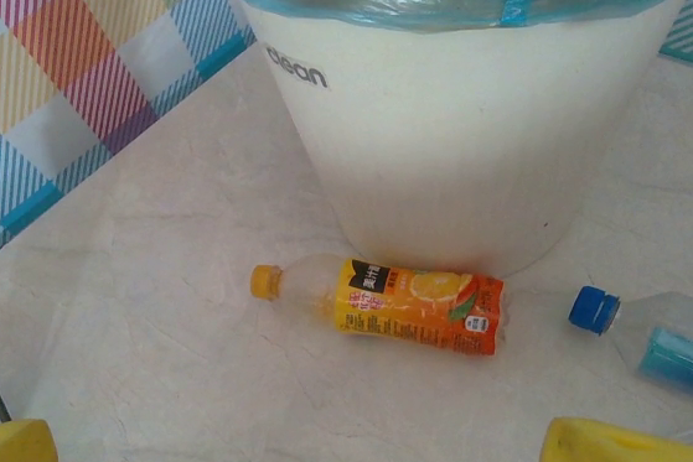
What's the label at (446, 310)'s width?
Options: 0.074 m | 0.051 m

0.051 m

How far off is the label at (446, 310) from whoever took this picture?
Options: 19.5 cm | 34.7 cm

34.7 cm

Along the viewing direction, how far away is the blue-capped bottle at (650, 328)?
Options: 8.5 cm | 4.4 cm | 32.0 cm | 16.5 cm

32.0 cm

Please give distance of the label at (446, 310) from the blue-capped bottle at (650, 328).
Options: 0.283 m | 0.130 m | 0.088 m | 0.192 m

0.130 m

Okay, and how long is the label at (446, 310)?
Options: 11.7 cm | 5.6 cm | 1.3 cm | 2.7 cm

11.7 cm

